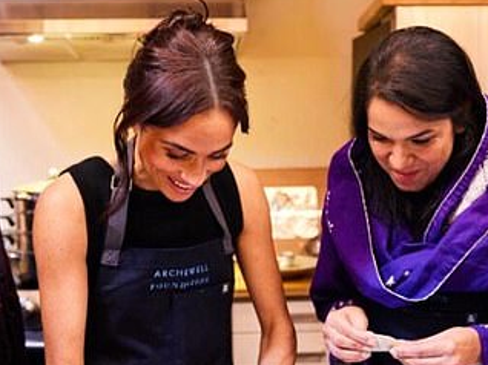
- How far off is the stainless steel pot at pixel [22, 238] from whoever took this picture, in m? Digits only.
= 2.83
